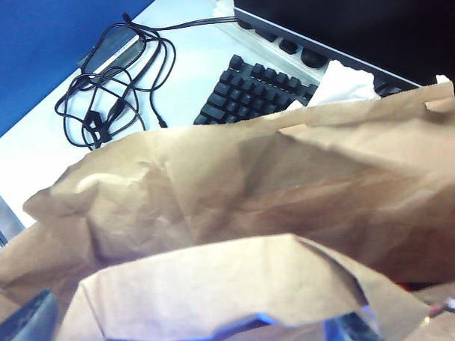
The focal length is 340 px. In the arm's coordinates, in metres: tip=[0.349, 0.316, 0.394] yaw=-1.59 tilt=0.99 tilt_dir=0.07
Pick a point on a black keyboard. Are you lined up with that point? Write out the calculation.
Black keyboard: at (249, 91)
Going straight down, the gripper lands at: (187, 292)
Error right in the image ≈ -0.001 m
Error up in the image ≈ 0.296 m
Image right, in the arm's axes = (cos(yaw), sin(yaw)) = (cos(-1.59), sin(-1.59)) = (-0.019, -1.000)
Image up, in the arm's axes = (-sin(yaw), cos(yaw)) = (1.000, -0.019)
Move = error right × image right + error up × image up = -0.001 × (-0.019, -1.000) + 0.296 × (1.000, -0.019) = (0.296, -0.005) m
New position = tip + move = (0.349, 0.316) + (0.296, -0.005) = (0.645, 0.311) m
Distance to move = √(0.296² + (-0.005)²) = 0.296 m
Lined up (within 0.02 m)? 0.296 ≥ 0.02, so no
